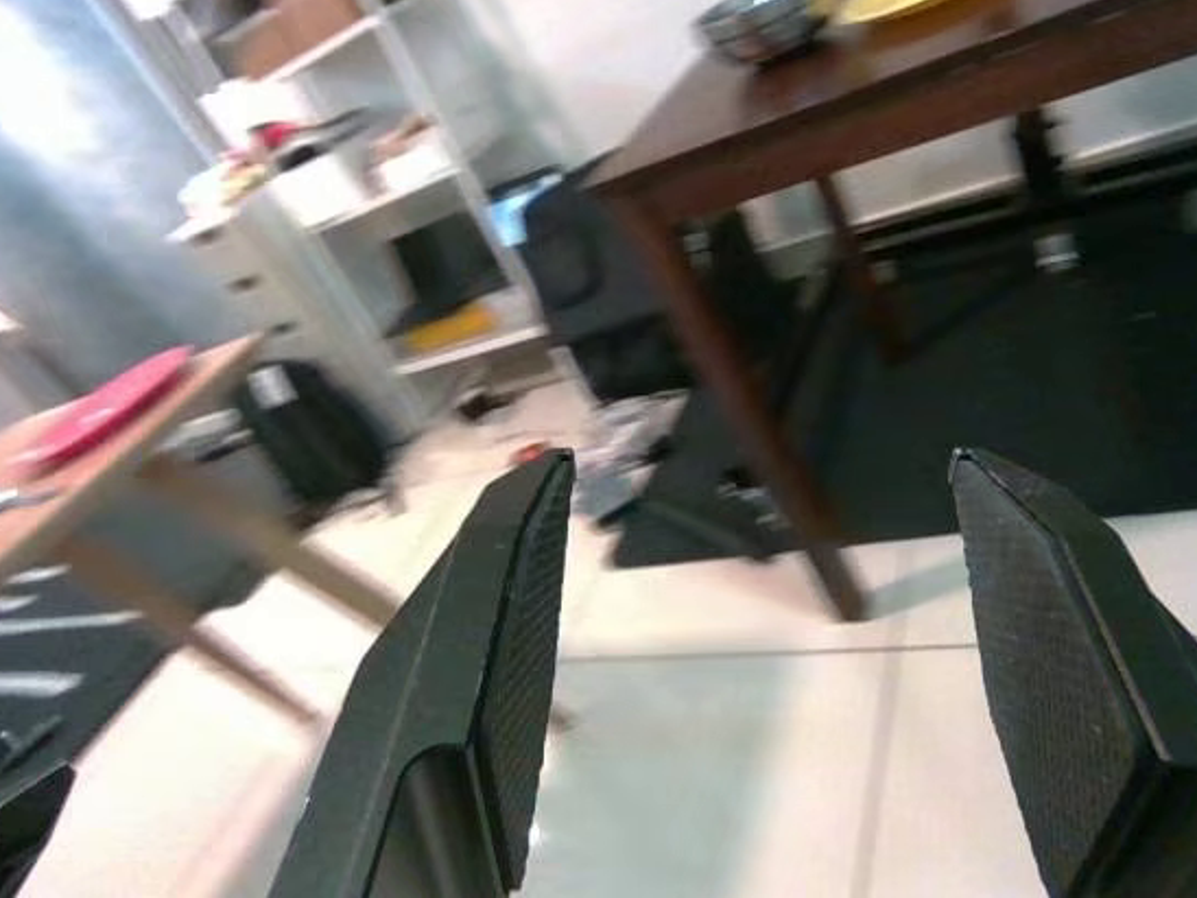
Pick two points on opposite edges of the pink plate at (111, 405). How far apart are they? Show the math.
True size ≈ 20.0 cm
Opposite edges: (24, 464), (191, 353)
Apparent size = √((191 − 24)² + (464 − 353)²) = 201 px
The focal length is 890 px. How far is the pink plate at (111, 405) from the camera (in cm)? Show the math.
Depth = focal length × true size / apparent size = 890 × 20.0 / 201 = 88.6 cm
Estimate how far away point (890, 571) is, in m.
1.10
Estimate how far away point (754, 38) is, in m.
0.87
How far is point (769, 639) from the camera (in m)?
1.10
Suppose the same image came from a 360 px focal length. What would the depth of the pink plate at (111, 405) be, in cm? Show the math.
Depth = focal length × true size / apparent size = 360 × 20.0 / 201 = 35.8 cm
